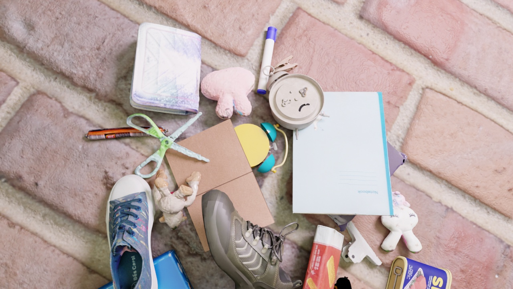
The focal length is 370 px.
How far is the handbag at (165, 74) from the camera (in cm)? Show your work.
Endpoints: (165, 26), (165, 112)
True size: about 16.7 cm
Size in pixels = 112 - 26 = 86 px
Depth = focal length * true size / size in pixels = 370 * 16.7 / 86 = 71.8 cm
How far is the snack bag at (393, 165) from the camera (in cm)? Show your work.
Endpoints: (397, 150), (337, 225)
True size: about 18.8 cm
Size in pixels = sqrt((397 - 337)^2 + (225 - 150)^2) = 96 px
Depth = focal length * true size / size in pixels = 370 * 18.8 / 96 = 72.5 cm
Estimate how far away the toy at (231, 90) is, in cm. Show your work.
Endpoints: (200, 87), (254, 87)
True size: about 10.5 cm
Size in pixels = 254 - 200 = 54 px
Depth = focal length * true size / size in pixels = 370 * 10.5 / 54 = 71.9 cm
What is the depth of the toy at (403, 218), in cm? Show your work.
Endpoints: (393, 191), (393, 250)
True size: about 11.6 cm
Size in pixels = 250 - 191 = 59 px
Depth = focal length * true size / size in pixels = 370 * 11.6 / 59 = 72.7 cm
